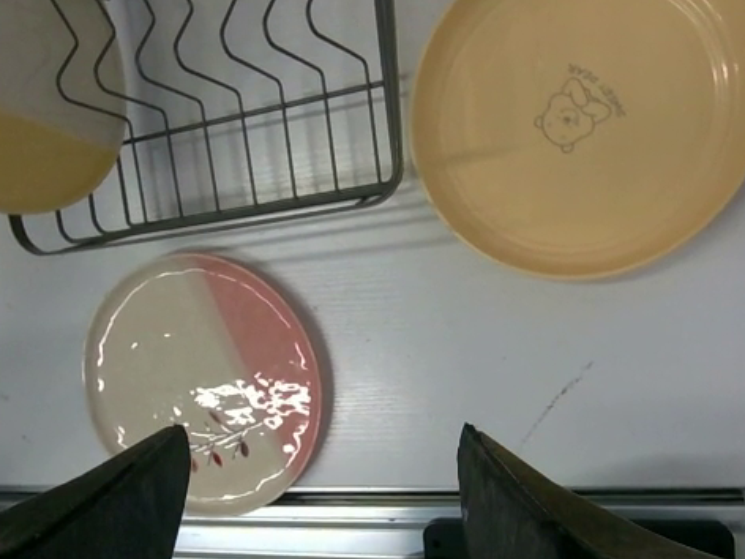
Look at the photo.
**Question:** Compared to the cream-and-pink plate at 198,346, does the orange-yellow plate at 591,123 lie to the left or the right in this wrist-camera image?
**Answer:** right

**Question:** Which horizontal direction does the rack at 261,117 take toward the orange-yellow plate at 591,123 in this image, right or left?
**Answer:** right

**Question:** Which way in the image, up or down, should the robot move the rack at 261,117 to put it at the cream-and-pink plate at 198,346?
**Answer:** down

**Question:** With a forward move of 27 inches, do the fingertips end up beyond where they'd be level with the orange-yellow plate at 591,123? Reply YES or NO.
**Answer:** YES.

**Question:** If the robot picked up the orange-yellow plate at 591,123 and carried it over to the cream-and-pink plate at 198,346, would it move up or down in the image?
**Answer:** down

